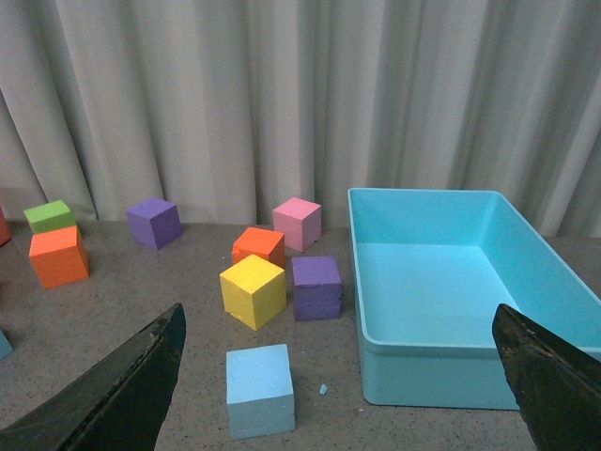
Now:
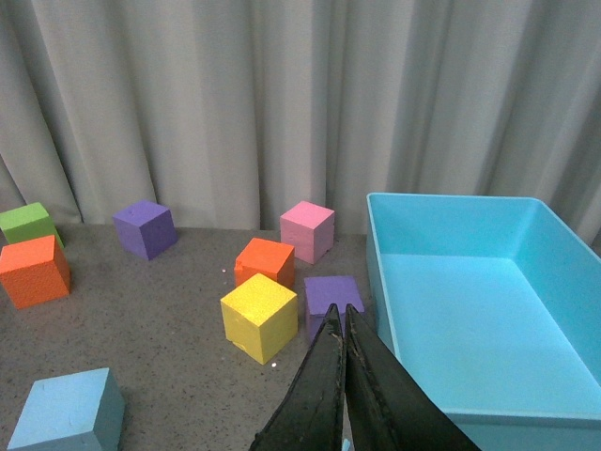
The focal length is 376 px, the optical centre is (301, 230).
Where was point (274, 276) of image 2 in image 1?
[266, 257]
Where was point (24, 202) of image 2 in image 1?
[47, 201]
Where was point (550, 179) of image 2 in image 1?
[513, 176]
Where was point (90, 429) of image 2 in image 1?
hidden
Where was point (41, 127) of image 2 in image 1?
[64, 133]
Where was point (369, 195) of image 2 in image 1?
[350, 190]
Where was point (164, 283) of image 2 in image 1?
[171, 267]
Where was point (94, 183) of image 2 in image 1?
[109, 183]
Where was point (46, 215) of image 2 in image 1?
[68, 210]
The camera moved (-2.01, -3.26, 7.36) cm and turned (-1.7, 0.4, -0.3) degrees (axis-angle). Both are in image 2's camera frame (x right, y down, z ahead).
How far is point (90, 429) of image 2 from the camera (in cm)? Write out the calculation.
Same point in image 1: hidden, so can't triangulate
Estimated depth ~ 28.1 cm
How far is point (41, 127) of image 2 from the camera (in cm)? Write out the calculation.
Same point in image 1: (64, 133)
Lens distortion: small
Without the rotation = (64, 133) rotated by (1.7, -0.4, 0.3) degrees = (59, 119)
Disparity in x = 59 - 41 = 18 px
Pixels from centre = 59 - 301 = -242 px
Depth = (focal length * move right - pixels from centre * move ahead) / disparity = (376 * (-2.01) - (-242) * 7.36) / 18 = (-755.76 - (-1781.12)) / 18 = 1025.36 / 18 = 57.0 cm
